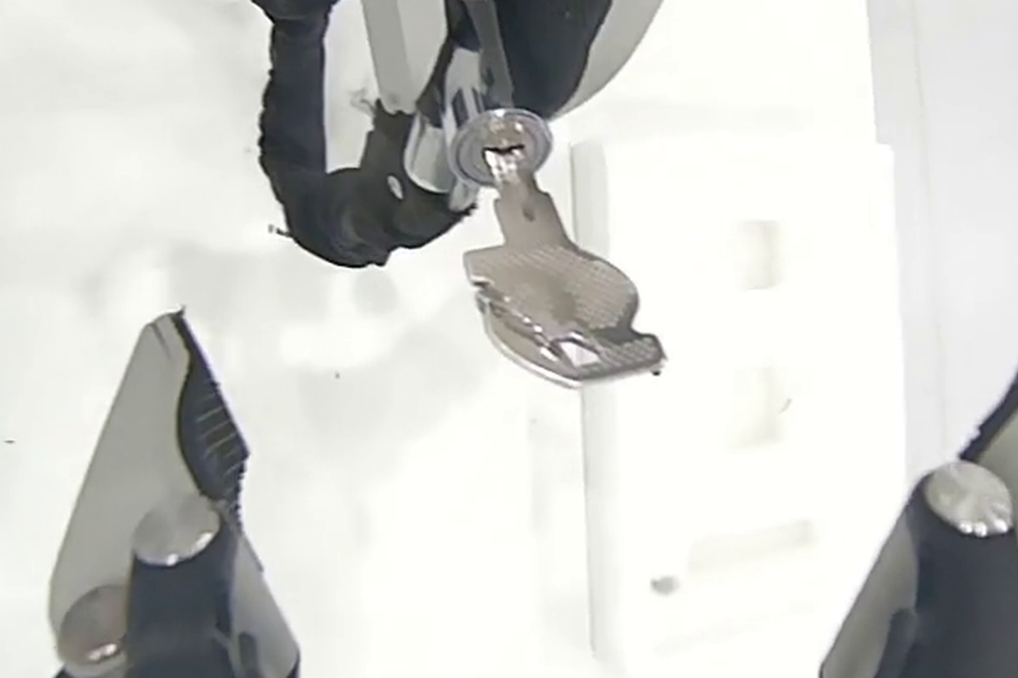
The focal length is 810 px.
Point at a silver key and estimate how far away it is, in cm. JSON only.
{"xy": [561, 312], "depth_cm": 12.6}
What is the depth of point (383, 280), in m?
0.429
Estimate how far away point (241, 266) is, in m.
0.401
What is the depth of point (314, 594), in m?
0.416
